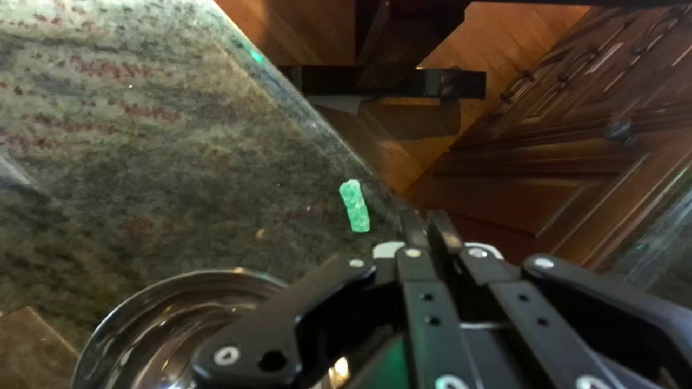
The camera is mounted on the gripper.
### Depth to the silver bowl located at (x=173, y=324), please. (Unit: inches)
7.3 inches

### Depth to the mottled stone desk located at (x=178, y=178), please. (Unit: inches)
8.9 inches

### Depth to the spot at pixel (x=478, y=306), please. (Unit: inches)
4.4 inches

